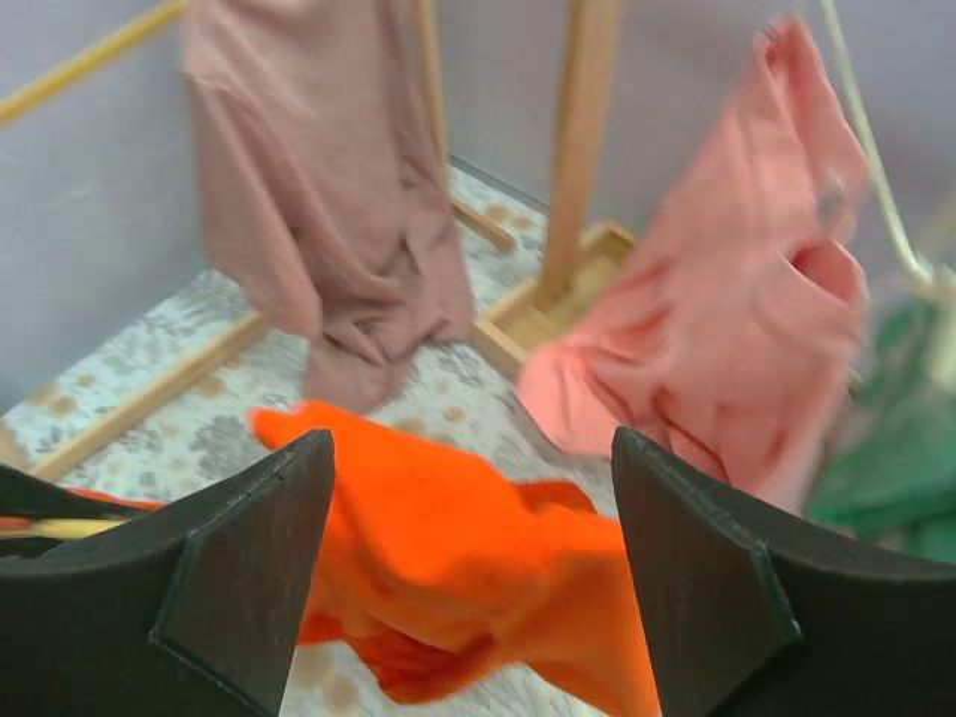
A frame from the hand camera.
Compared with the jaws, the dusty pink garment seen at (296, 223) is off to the left.
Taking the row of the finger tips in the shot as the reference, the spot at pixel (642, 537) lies below it.
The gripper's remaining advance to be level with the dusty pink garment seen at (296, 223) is 0.338 m.
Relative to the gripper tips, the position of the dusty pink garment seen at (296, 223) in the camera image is higher.
